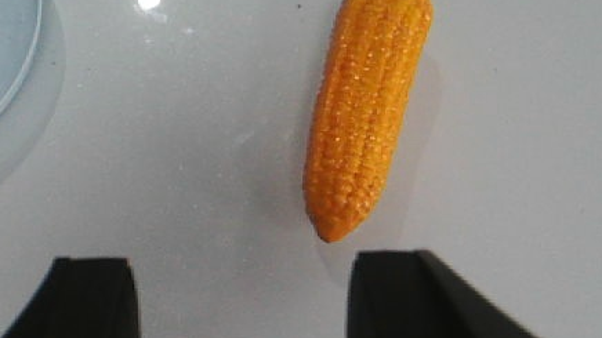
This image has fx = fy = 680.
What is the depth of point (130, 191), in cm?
34.9
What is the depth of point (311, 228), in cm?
33.6
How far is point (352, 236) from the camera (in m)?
0.33
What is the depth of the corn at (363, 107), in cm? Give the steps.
Real size ≈ 4.2 cm
Endpoints: (317, 94), (403, 119)
Size in the image = sqrt((403 - 317)^2 + (119 - 94)^2) = 90 px
Depth = focal length * real size / size in the image = 680 * 4.2 / 90 = 31.7 cm
